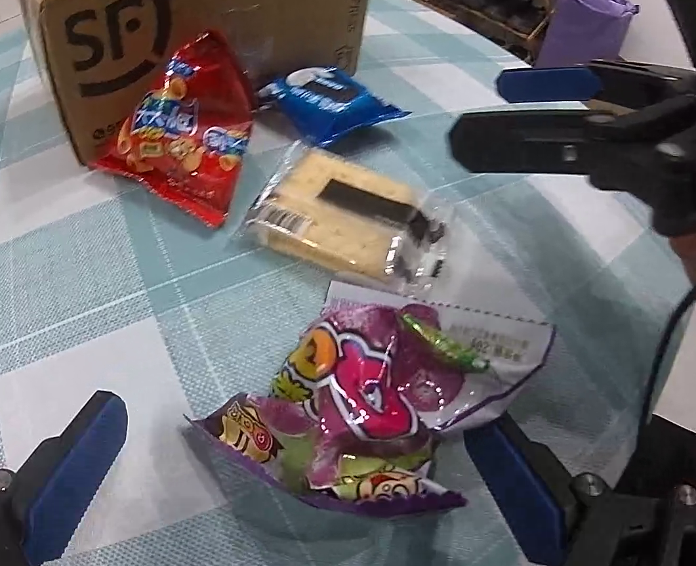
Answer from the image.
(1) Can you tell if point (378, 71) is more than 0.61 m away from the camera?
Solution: no
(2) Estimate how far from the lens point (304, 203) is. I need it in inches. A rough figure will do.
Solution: Around 8 in.
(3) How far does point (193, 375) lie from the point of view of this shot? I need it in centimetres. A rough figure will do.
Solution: About 16 cm from the camera.
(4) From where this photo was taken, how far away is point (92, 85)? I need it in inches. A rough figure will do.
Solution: It's about 7 in away.
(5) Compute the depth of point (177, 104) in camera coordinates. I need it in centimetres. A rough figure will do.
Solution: Looks like 18 cm.
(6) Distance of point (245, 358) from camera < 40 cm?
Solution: yes
